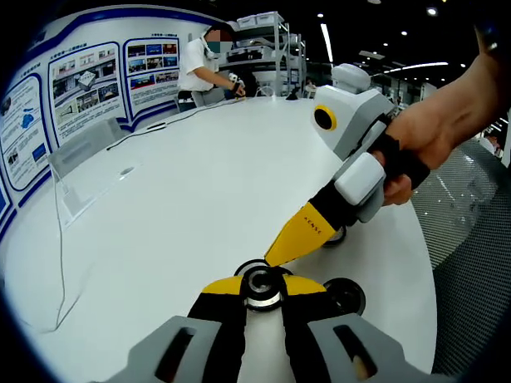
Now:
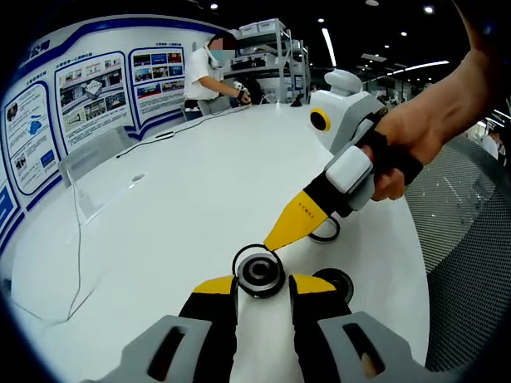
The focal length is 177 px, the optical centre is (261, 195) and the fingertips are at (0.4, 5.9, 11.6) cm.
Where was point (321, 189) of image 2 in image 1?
[328, 200]
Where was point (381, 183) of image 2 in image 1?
[390, 190]
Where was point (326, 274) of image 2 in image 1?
[338, 286]
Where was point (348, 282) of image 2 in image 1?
[360, 293]
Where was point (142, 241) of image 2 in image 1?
[129, 241]
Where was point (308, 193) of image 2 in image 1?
[314, 206]
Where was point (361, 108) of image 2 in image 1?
[372, 107]
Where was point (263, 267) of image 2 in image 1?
[263, 280]
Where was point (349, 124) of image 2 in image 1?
[358, 124]
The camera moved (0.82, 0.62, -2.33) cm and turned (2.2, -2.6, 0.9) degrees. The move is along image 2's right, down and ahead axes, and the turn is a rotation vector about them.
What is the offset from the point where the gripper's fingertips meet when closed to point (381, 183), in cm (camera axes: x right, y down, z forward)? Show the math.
Same point in image 1: (390, 190)
Lens distortion: too large to triangulate
Estimated depth ≈ 13.1 cm
Right of the camera ≈ 10.8 cm
Down from the camera ≈ -1.1 cm
Offset = (right, down, depth) - fingertips = (10.8, -1.1, 13.1) - (0.4, 5.9, 11.6) = (10.4, -7.0, 1.5) cm
Between the fingers? no
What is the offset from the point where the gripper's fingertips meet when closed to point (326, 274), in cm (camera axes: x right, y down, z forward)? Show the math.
Same point in image 1: (338, 286)
Lens distortion: too large to triangulate
Estimated depth ≈ 13.7 cm
Right of the camera ≈ 5.7 cm
Down from the camera ≈ 7.0 cm
Offset = (right, down, depth) - fingertips = (5.7, 7.0, 13.7) - (0.4, 5.9, 11.6) = (5.3, 1.1, 2.1) cm
Between the fingers? no
